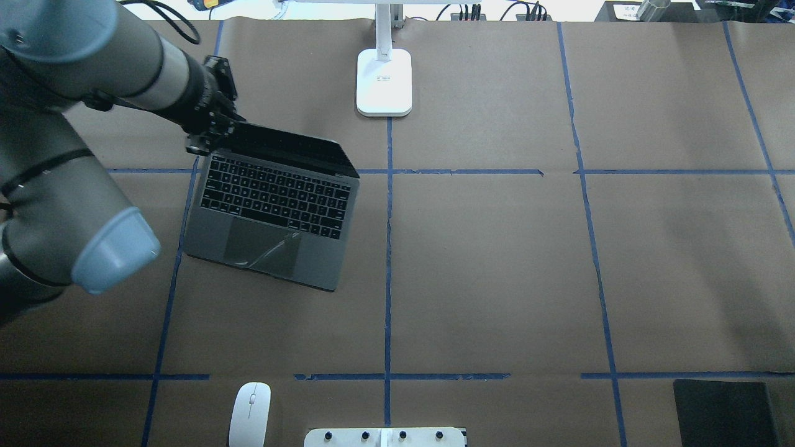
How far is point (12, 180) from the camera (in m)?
0.345
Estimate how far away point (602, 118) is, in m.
0.945
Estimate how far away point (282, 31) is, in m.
1.025
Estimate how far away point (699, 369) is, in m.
0.765
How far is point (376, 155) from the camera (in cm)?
90.9
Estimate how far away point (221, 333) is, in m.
0.779
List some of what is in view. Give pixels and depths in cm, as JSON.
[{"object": "silver metal cylinder", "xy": [649, 10], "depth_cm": 106.9}]
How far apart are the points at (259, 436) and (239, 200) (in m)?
0.413
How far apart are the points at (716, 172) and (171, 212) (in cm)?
111.2
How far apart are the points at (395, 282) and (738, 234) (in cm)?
68.2
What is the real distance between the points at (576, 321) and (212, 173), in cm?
73.4
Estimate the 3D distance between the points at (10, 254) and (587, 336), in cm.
80.9
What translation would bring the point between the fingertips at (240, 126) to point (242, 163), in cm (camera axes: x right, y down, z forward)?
-6.5, 2.9, 18.9
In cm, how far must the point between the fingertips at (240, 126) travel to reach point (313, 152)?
20.2
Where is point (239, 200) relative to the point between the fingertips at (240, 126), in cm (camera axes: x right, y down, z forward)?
-7.0, 9.8, 18.7
